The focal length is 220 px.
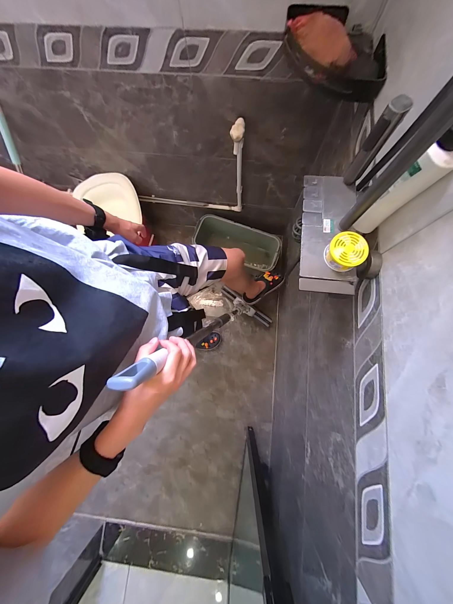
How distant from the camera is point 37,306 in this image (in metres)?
0.228

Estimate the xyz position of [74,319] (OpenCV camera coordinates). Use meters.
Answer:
(-0.184, 0.021, 0.261)

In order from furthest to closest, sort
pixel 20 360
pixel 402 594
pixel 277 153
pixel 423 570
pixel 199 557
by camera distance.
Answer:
pixel 199 557 → pixel 277 153 → pixel 402 594 → pixel 423 570 → pixel 20 360

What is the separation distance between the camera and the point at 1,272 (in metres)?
0.198

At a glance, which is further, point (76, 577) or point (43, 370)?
point (76, 577)

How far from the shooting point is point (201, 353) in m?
1.440

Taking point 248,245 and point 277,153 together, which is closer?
point 277,153

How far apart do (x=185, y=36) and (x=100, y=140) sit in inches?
24.71

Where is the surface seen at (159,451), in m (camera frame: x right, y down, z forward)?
(-0.413, 0.927, 1.334)

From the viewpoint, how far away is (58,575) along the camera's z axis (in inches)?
37.30

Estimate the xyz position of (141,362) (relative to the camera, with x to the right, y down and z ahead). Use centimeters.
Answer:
(-11.9, 8.5, 30.1)

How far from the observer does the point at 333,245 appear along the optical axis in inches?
15.80

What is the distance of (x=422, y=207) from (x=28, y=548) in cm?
69.7

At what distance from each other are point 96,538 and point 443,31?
2.229 meters

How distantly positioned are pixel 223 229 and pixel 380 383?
4.004 ft

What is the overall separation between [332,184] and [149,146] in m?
0.902

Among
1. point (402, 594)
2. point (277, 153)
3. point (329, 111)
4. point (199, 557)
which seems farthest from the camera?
point (199, 557)

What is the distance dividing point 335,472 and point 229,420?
91.7 cm

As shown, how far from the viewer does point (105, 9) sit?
0.611m

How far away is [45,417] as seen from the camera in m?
0.206

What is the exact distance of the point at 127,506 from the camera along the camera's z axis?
128.6 cm

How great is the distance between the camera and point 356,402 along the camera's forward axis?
46.9cm

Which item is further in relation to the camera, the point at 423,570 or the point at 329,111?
the point at 329,111
